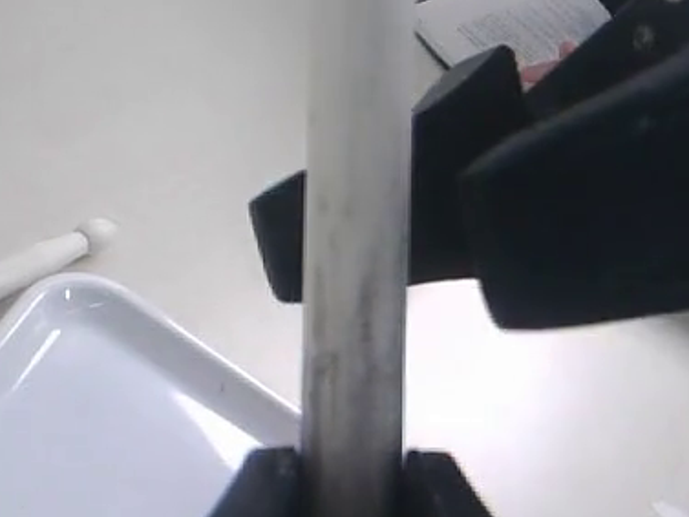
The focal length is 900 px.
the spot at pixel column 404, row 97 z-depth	11 centimetres.
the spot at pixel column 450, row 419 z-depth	45 centimetres.
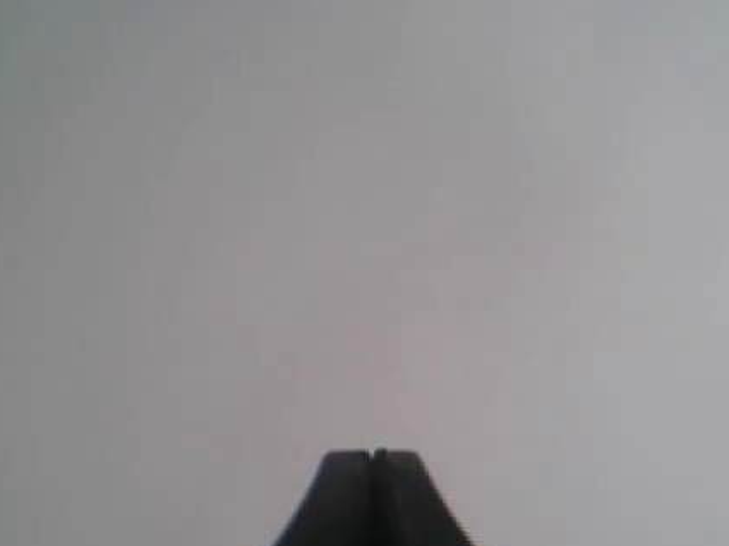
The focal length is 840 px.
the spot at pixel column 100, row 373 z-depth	62 centimetres.
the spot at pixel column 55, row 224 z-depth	61 centimetres.
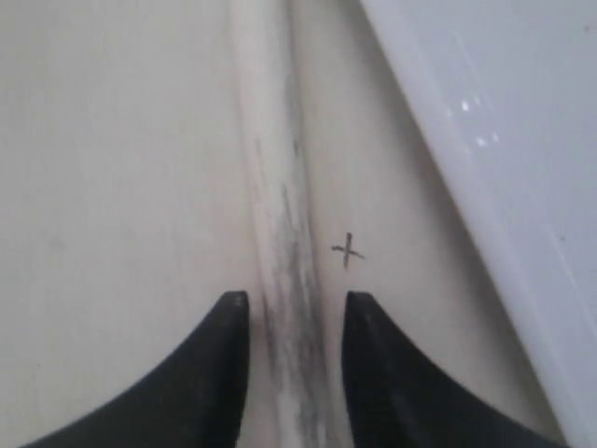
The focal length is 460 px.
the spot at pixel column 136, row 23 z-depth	12 centimetres.
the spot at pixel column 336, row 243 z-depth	12 centimetres.
